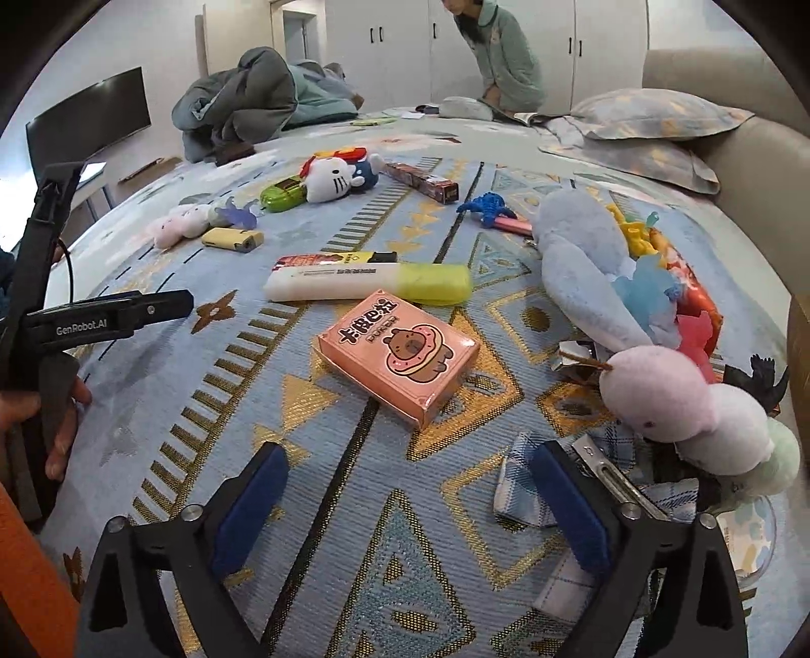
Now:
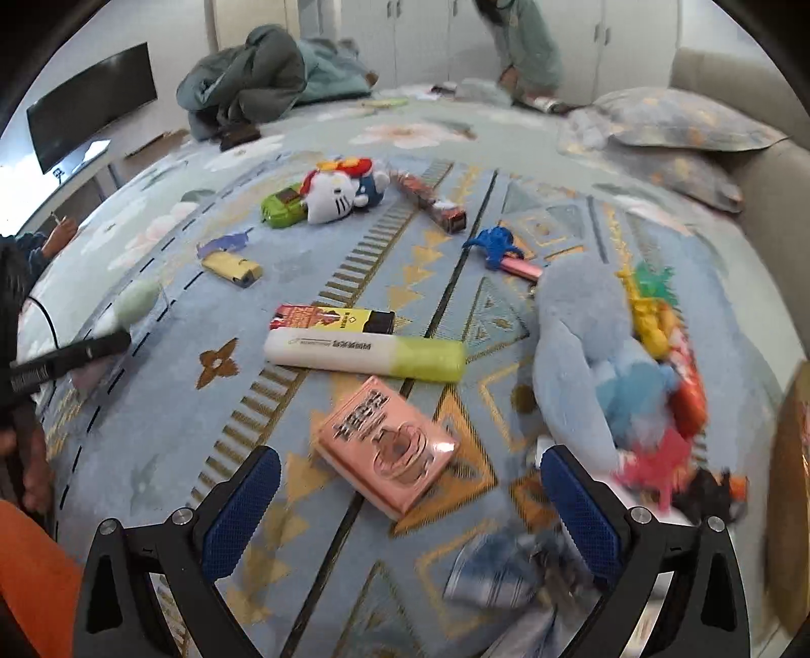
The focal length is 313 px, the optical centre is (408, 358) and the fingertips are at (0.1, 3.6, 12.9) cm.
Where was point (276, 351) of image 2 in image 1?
[277, 287]
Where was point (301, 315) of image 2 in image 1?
[304, 260]
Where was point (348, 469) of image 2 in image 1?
[356, 373]
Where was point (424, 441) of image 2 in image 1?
[441, 338]
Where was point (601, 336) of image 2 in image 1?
[602, 249]
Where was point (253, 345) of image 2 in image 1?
[253, 294]
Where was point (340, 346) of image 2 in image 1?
[344, 273]
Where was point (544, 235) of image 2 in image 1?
[534, 205]
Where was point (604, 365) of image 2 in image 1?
[610, 275]
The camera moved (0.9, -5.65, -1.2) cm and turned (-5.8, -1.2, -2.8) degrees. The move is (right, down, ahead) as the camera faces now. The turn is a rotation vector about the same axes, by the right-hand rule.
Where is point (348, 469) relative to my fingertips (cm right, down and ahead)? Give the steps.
Match in image 1: (356, 373)
Lens distortion: small
Without the rotation = (356, 373) rotated by (5.8, 1.2, 2.8) degrees = (363, 339)
Disparity in y = 339 - 469 = -130 px
Pixels from centre = 339 - 358 = -19 px
Depth = (focal length · move down - pixels from centre · move ahead) / disparity = (313 · (-5.65) - (-19) · (-1.2)) / (-130) = (-1768.45 - 22.8) / (-130) = -1791.25 / (-130) = 13.8 cm
Right of the camera ≈ -2.8 cm
Down from the camera ≈ 5.2 cm
From the fingertips = (right, down, depth) - fingertips = (-2.8, 5.2, 13.8) - (0.1, 3.6, 12.9) = (-2.9, 1.6, 0.9) cm
If I closed now, would that point be between the fingertips? maybe
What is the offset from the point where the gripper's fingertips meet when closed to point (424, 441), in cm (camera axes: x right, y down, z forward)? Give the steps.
Match in image 1: (441, 338)
Lens distortion: small
Without the rotation = (441, 338) rotated by (5.8, 1.2, 2.8) degrees = (450, 308)
Disparity in y = 308 - 441 = -133 px
Pixels from centre = 308 - 358 = -50 px
Depth = (focal length · move down - pixels from centre · move ahead) / disparity = (313 · (-5.65) - (-50) · (-1.2)) / (-133) = (-1768.45 - 60) / (-133) = -1828.45 / (-133) = 13.7 cm
Right of the camera = (x - centre x) · depth / focal length = (424 - 408) · 13.7 / 313 = 0.7 cm
Down from the camera = (y - centre y) · depth / focal length = (441 - 358) · 13.7 / 313 = 3.6 cm
From the fingertips = (right, down, depth) - fingertips = (0.7, 3.6, 13.7) - (0.1, 3.6, 12.9) = (0.6, 0.0, 0.8) cm
If I closed now, would that point be between the fingertips? maybe
